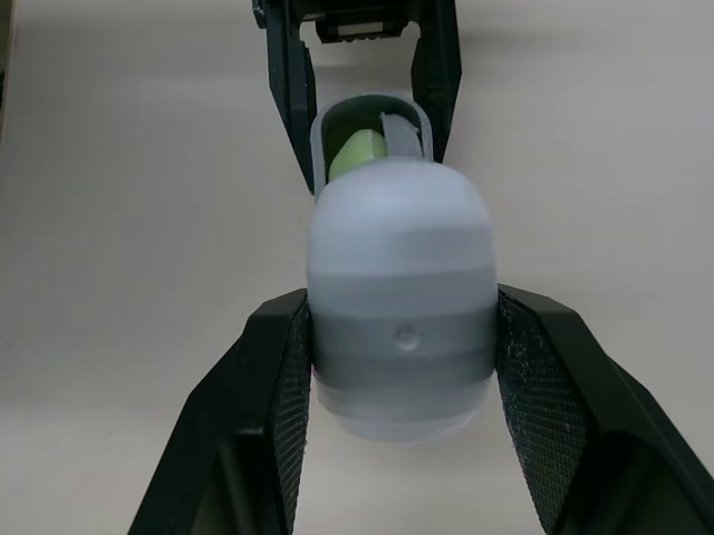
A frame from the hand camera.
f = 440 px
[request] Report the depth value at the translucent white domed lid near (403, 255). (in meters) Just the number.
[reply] 0.080
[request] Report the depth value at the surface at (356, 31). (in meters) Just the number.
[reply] 0.181
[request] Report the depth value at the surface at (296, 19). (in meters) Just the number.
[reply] 0.163
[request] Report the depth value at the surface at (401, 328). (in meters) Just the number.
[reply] 0.083
